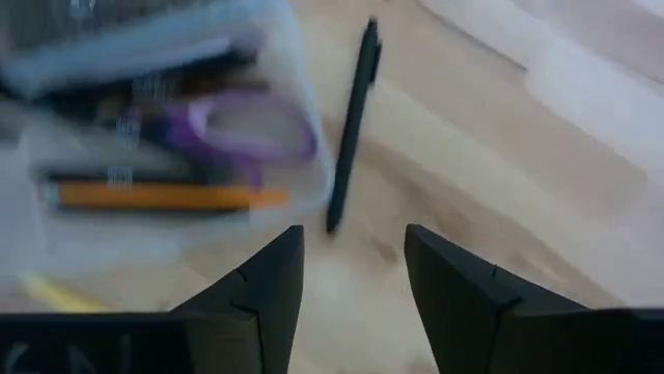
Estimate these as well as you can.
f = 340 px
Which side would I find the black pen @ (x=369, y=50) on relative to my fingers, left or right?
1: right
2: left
1
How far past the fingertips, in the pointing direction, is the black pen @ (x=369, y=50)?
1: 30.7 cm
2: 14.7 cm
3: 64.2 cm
2
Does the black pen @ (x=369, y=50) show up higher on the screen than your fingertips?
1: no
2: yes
2
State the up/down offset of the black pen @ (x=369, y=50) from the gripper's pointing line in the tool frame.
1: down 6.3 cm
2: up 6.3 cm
2
